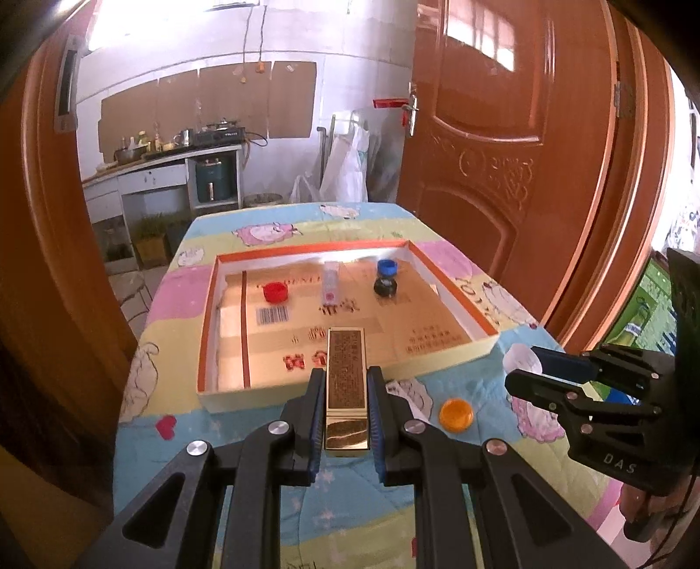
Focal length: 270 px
[INFO] the gold rectangular box near <346, 385> z distance from camera: 0.111 m
[INFO] front-most of the shallow cardboard tray near <210, 307>, the surface at <362, 288>: the shallow cardboard tray near <210, 307>
[INFO] distance camera to the surface at <374, 208>: 0.655 m
[INFO] distance camera to the surface at <272, 300>: 0.309 m
[INFO] the surface at <509, 203> observed depth: 0.592 m
[INFO] the surface at <467, 253> z distance from camera: 0.797 m
